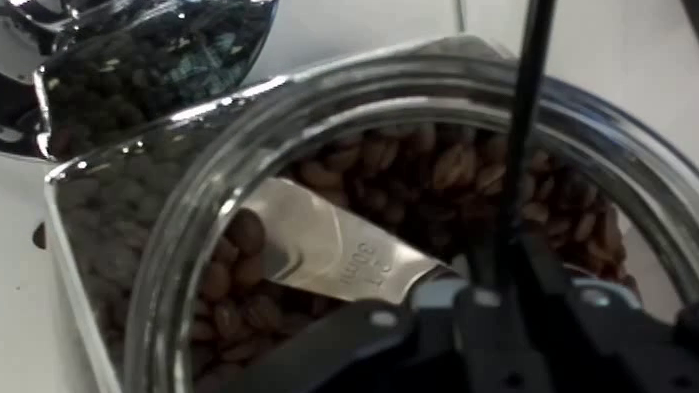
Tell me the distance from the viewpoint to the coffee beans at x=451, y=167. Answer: approx. 18.0 centimeters
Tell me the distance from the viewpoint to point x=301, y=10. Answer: approx. 25.7 centimeters
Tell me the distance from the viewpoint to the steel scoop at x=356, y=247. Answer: approx. 17.3 centimeters
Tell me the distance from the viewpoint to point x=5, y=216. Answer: approx. 24.0 centimeters
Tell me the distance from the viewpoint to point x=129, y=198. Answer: approx. 17.2 centimeters
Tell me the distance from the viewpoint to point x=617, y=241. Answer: approx. 19.6 centimeters
